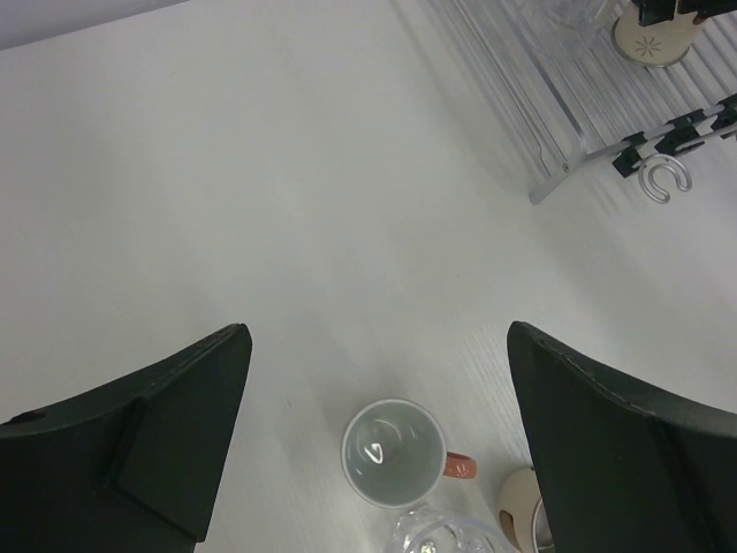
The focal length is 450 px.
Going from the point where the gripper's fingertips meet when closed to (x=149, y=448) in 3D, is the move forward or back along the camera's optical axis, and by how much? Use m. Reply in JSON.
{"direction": "back", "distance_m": 0.063}

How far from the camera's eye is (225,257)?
1.318ft

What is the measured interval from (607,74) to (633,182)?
13.5cm

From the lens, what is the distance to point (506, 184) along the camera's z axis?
45.1 centimetres

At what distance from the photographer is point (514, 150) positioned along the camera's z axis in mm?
463

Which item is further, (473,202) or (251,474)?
(473,202)

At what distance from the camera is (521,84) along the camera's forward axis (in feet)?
1.60

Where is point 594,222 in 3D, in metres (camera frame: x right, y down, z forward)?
(0.222, -0.055, 0.450)

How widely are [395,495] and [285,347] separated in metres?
0.15

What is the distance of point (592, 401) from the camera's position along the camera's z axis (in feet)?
0.29

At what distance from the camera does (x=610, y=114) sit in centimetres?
48.8

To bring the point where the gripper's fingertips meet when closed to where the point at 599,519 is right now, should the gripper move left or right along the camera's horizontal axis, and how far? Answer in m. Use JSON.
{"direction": "right", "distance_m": 0.043}

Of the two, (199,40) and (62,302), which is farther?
(199,40)

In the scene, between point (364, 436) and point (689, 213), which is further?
point (689, 213)

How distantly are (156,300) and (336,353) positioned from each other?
16.2cm

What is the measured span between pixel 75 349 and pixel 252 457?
17.2 centimetres

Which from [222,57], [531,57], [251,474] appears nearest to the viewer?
[251,474]

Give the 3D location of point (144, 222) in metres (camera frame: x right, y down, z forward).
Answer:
(-0.207, -0.049, 0.403)

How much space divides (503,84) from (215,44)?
30.6 centimetres

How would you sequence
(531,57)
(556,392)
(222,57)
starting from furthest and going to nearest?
(531,57) > (222,57) > (556,392)

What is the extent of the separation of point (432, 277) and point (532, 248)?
10.5 cm

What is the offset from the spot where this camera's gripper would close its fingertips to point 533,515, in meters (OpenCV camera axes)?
(0.110, 0.147, 0.161)

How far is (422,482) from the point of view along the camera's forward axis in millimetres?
300

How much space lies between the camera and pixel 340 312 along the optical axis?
39.9 cm

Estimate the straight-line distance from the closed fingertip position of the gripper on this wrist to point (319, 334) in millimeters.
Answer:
249

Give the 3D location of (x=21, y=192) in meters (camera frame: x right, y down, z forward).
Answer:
(-0.317, -0.076, 0.399)

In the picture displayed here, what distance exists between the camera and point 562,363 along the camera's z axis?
0.10 meters
